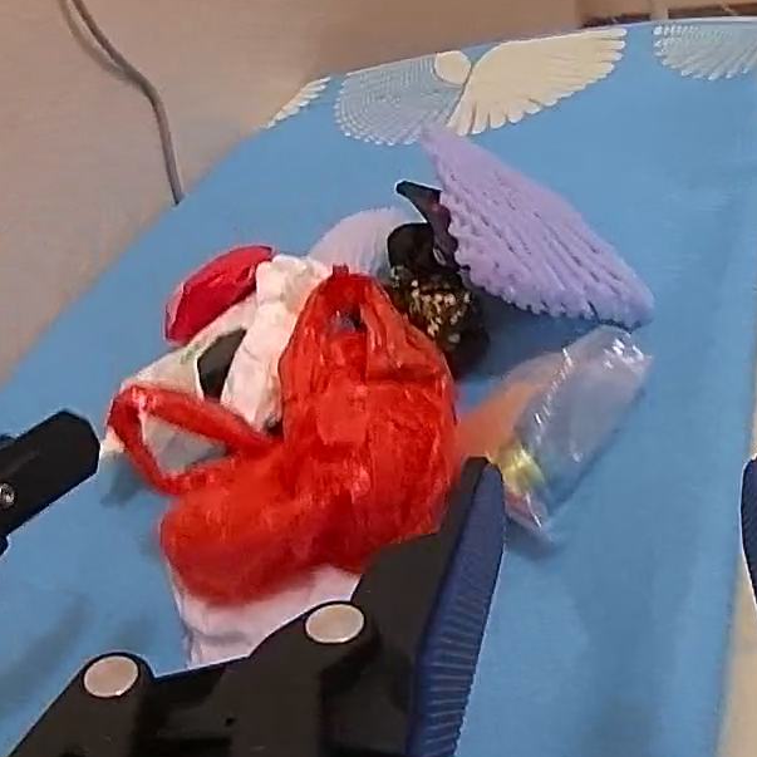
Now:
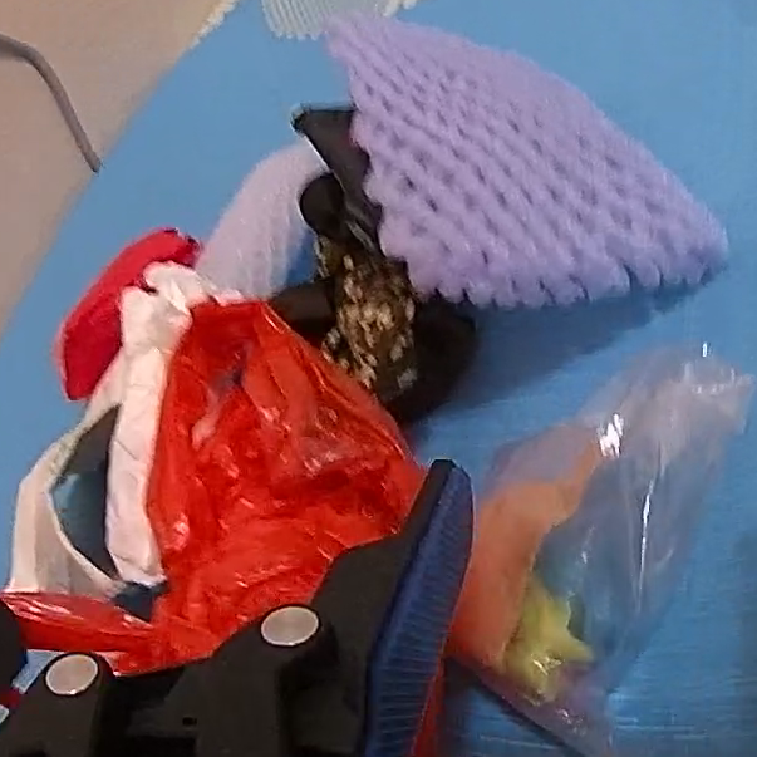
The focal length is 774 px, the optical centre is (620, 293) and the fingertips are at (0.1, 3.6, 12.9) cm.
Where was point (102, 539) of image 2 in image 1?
[217, 405]
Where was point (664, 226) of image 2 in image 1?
[617, 285]
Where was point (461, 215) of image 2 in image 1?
[505, 251]
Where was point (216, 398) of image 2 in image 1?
[333, 325]
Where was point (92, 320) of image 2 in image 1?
[211, 283]
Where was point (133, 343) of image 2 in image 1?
[265, 292]
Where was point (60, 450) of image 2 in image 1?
[175, 357]
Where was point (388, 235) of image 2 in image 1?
[461, 253]
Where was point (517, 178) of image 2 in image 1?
[537, 242]
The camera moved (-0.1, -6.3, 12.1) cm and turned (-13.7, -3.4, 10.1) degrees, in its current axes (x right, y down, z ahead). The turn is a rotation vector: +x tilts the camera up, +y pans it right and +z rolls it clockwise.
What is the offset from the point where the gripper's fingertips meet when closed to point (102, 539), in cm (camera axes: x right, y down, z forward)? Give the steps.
Same point in image 1: (217, 405)
Lens distortion: too large to triangulate
Estimated depth ≈ 15.9 cm
Right of the camera ≈ -13.4 cm
Down from the camera ≈ 6.3 cm
Offset = (right, down, depth) − fingertips = (-13.4, 6.3, 15.9) − (0.1, 3.6, 12.9) = (-13.5, 2.7, 3.0) cm
Between the fingers? no
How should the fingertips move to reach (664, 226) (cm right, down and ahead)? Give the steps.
Same point in image 1: (617, 285)
Lens distortion: small
Corrected for the turn = (617, 285) rotated by (13.7, 3.4, -10.1) degrees = (645, 93)
Shift in y = 93 − 226 = -133 px
Pixels from centre = 93 − 293 = -200 px
Depth = (focal length × move down − pixels from centre × move ahead) ÷ shift = (774 × (-6.3) − (-200) × 12.1) ÷ (-133) = (-4876.2 − (-2420)) ÷ (-133) = -2456.2 ÷ (-133) = 18.5 cm
Right of the camera = (x − centre x) × depth ÷ focal length = (664 − 620) × 18.5 ÷ 774 = 1.1 cm
Down from the camera = (y − centre y) × depth ÷ focal length = (226 − 293) × 18.5 ÷ 774 = -1.6 cm
Offset = (right, down, depth) − fingertips = (1.1, -1.6, 18.5) − (0.1, 3.6, 12.9) = (1.0, -5.2, 5.6) cm
Between the fingers? no
